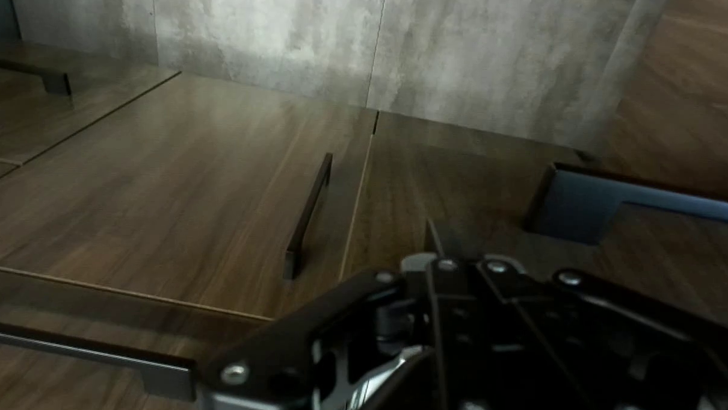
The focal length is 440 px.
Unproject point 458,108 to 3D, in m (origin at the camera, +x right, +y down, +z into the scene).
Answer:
(0.200, -0.205, 0.938)

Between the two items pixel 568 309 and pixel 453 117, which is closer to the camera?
pixel 568 309

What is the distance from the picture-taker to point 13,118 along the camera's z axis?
59.4cm

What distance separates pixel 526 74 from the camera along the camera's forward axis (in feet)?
2.917

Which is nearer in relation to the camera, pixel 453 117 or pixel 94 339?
pixel 94 339

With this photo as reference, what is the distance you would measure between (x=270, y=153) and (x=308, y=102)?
238 mm

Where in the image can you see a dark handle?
(568, 206)

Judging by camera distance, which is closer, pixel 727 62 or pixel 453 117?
pixel 727 62

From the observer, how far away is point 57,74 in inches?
26.27

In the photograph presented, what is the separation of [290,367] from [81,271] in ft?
1.243

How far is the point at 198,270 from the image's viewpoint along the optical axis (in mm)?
410

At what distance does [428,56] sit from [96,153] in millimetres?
620

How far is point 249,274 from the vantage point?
1.366 feet

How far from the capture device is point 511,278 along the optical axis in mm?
122

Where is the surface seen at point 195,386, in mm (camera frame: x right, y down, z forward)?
(-30, 33, 80)

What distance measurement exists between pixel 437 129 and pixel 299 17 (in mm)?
354

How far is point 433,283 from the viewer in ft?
0.386

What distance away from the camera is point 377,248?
476 millimetres
